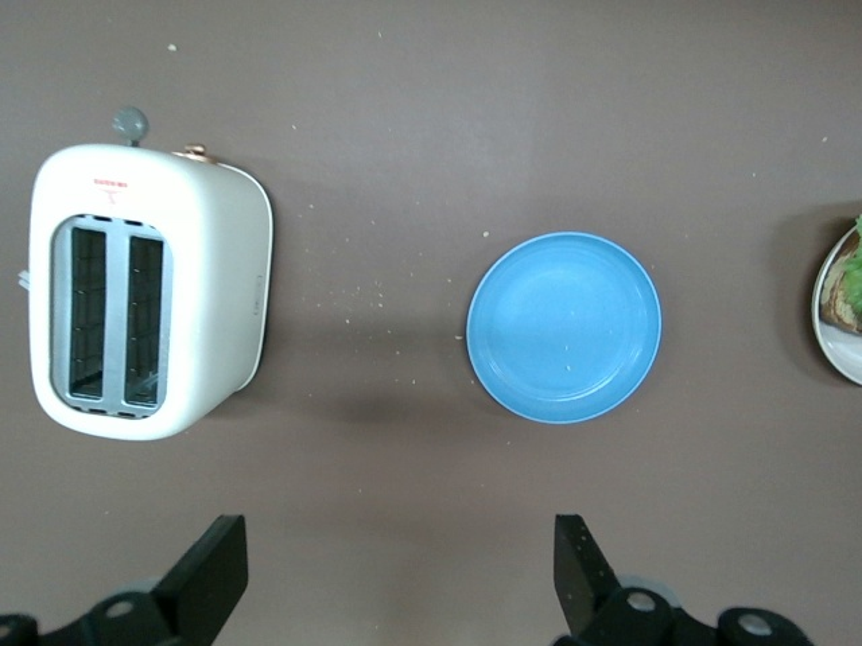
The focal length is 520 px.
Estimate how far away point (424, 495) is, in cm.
59.0
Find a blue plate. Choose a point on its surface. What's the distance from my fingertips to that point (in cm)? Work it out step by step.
Where the fingertips would meet: pixel (402, 526), depth ≈ 16.4 cm
Blue plate: pixel (563, 319), depth ≈ 54.5 cm
Forward = object depth − fingertip depth = 54.5 − 16.4 = 38.1 cm
Right of the fingertips ≈ 14.4 cm
Down from the fingertips ≈ -7.2 cm
Straight-line distance = √(forward² + right² + down²) = √(38.1² + 14.4² + (-7.2)²) = 41.4 cm
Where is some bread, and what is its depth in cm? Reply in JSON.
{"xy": [837, 312], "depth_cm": 52.5}
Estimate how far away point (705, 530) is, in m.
0.603
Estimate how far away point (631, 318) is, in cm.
54.3
